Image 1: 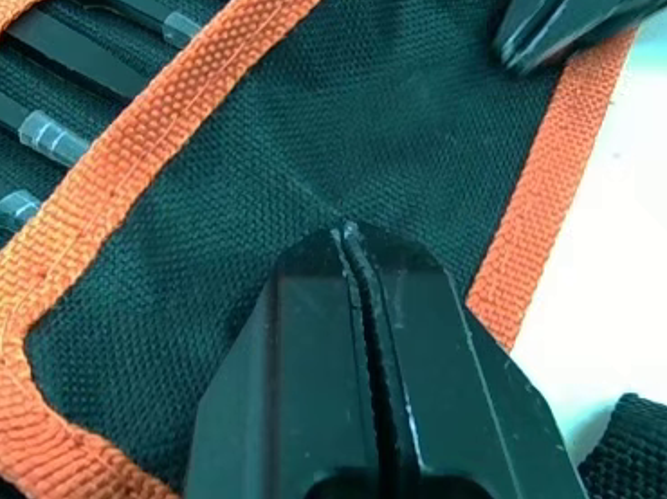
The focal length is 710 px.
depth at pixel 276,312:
7.3 centimetres.
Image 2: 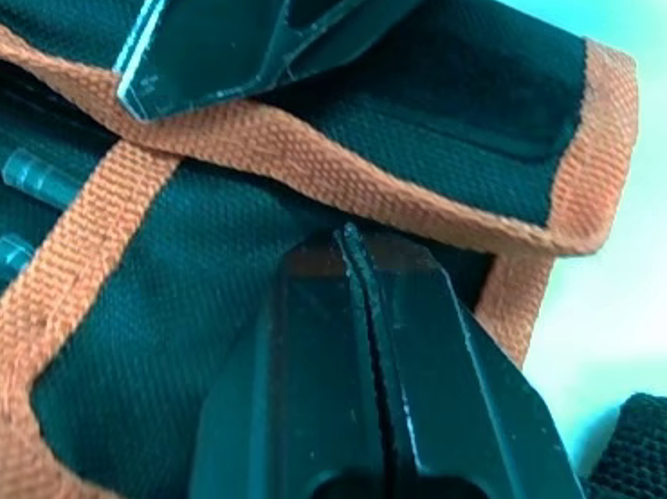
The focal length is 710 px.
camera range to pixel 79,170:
10.0 centimetres.
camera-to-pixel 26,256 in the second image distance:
9.2 centimetres.
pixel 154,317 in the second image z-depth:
9.1 centimetres.
